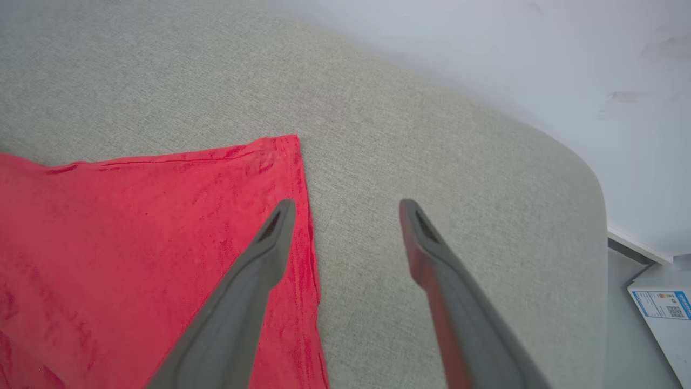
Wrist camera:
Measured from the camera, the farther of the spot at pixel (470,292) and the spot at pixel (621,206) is the spot at pixel (621,206).
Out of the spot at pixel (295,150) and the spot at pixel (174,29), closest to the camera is the spot at pixel (295,150).
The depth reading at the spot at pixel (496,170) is 12.1in.
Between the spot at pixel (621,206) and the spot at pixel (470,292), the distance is 30.1in.
